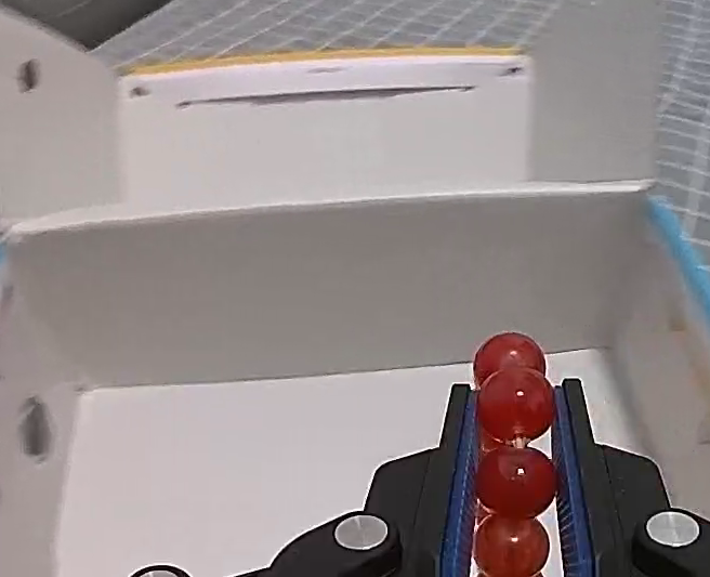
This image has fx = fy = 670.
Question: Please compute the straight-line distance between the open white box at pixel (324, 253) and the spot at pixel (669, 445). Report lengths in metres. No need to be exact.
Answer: around 0.20 metres

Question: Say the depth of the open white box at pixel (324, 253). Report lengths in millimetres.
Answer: around 325 millimetres

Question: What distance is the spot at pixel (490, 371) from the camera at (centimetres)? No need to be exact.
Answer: around 12 centimetres

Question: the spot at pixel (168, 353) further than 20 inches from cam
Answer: no

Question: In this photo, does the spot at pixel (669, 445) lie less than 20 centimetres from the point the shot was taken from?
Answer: no

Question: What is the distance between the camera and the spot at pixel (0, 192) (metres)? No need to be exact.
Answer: around 0.31 metres

